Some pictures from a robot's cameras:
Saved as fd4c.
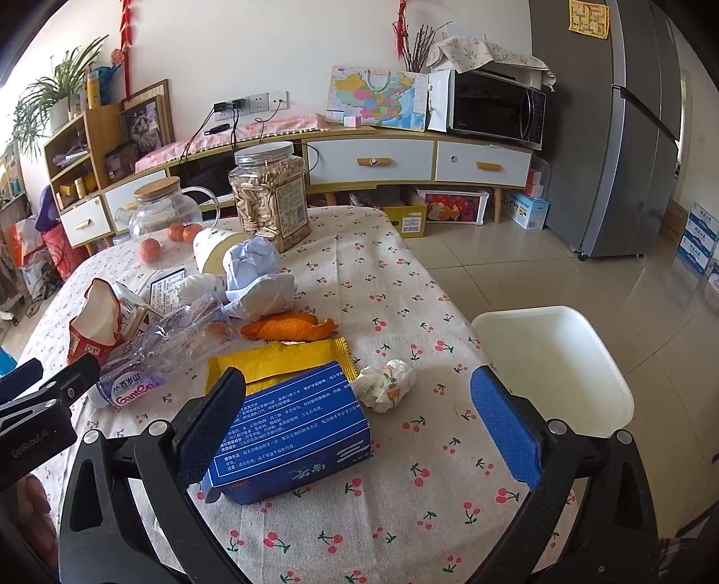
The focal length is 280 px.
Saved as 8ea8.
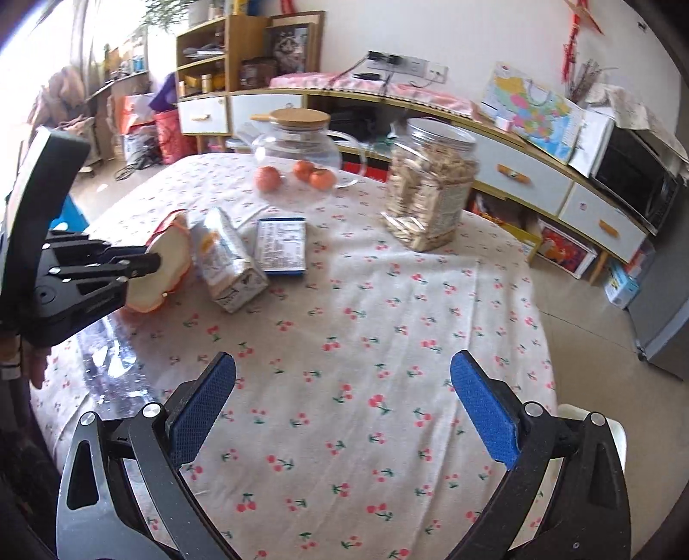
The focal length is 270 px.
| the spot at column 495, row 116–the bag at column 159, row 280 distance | 115 cm |
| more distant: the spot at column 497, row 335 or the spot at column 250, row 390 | the spot at column 497, row 335 |
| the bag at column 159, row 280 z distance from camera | 20 cm |
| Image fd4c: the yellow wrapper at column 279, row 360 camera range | 23 cm |
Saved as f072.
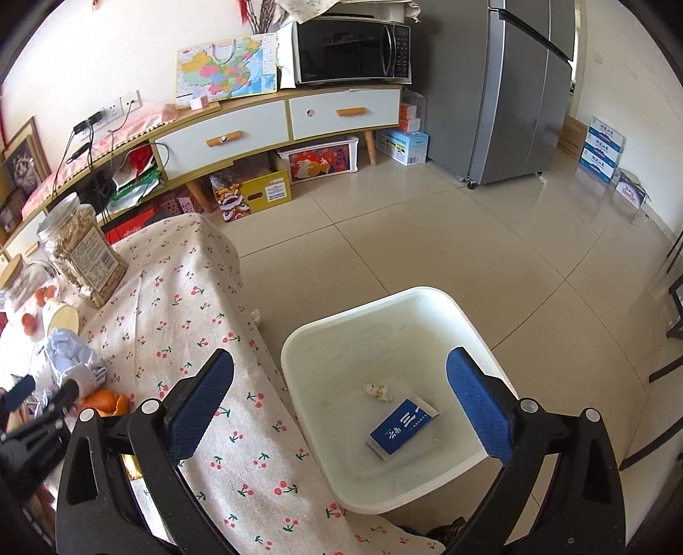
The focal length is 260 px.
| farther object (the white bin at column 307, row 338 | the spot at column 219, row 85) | the spot at column 219, row 85 |
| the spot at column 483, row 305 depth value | 63 cm |
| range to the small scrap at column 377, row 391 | 47 cm |
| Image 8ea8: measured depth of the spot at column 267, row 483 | 14 cm |
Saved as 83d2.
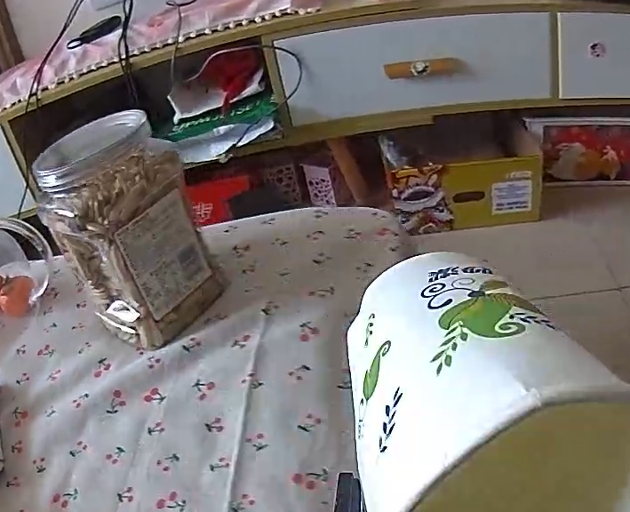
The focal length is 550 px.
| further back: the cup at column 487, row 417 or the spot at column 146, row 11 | the spot at column 146, row 11 |
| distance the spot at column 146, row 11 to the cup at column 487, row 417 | 111 cm |
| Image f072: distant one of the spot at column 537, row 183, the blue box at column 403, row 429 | the spot at column 537, row 183 |
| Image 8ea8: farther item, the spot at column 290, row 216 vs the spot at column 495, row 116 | the spot at column 495, row 116 |
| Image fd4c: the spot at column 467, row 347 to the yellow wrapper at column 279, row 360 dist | 18 cm |
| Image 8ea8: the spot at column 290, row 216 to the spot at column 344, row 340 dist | 20 cm |
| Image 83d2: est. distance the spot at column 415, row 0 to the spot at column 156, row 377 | 78 cm |
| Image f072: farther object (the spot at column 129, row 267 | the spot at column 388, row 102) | the spot at column 388, row 102 |
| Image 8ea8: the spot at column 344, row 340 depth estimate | 24 cm |
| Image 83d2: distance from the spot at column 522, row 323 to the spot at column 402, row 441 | 4 cm |
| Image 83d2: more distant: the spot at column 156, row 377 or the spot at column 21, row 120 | the spot at column 21, row 120 |
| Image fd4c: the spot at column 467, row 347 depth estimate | 26 cm |
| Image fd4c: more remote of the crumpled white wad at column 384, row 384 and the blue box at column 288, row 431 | the crumpled white wad |
